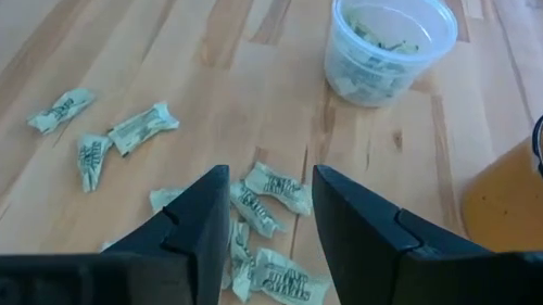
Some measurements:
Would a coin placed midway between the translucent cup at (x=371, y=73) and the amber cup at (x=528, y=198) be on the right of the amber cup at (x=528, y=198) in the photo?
no

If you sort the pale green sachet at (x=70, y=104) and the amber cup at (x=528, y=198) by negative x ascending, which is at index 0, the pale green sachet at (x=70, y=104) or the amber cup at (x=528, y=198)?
the amber cup

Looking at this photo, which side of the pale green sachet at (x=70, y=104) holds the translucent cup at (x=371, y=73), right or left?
right

